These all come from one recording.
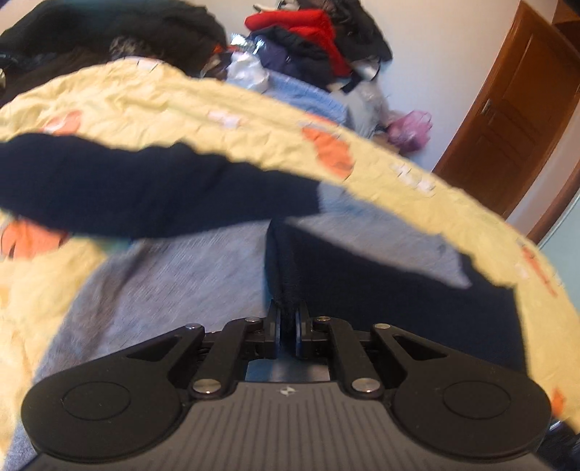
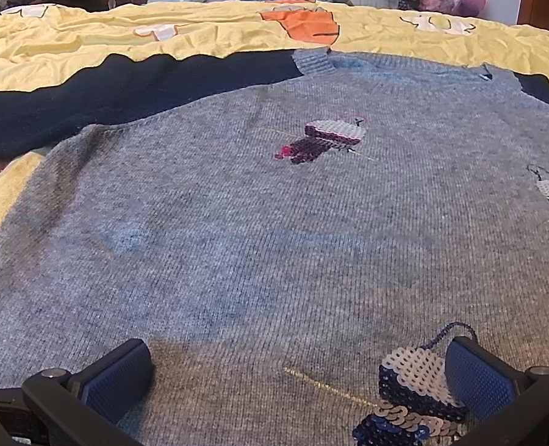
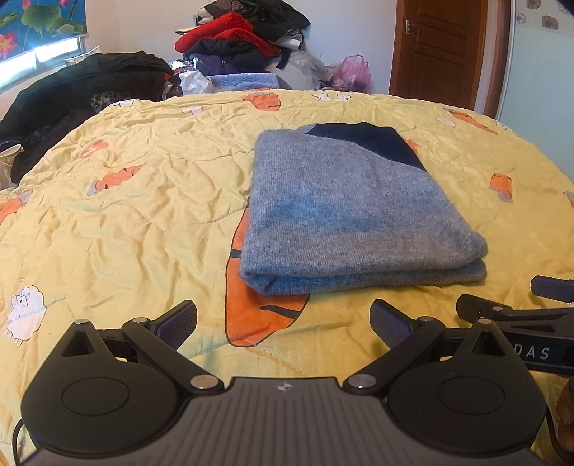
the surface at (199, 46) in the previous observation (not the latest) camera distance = 41.2 cm.
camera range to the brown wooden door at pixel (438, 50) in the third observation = 162.5 cm.
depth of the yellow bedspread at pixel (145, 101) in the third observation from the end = 30.8 cm.
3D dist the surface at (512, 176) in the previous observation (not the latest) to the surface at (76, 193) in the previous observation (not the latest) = 23.3 cm.
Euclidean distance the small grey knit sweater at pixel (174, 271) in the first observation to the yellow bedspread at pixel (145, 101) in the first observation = 29.3 cm.
